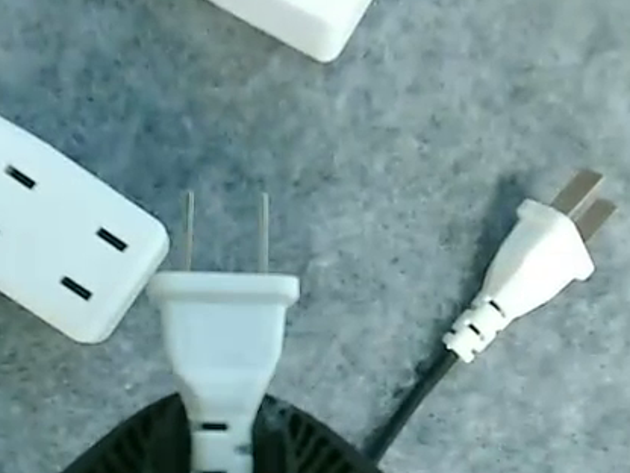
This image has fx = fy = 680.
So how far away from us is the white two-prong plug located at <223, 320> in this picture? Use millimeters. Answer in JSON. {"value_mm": 111}
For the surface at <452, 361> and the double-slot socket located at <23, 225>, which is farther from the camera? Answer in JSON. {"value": "surface at <452, 361>"}
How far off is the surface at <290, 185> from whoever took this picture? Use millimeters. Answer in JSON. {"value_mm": 161}
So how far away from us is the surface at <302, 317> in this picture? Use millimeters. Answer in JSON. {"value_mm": 158}
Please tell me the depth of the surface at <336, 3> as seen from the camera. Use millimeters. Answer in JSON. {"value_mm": 150}
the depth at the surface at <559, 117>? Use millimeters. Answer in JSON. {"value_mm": 178}
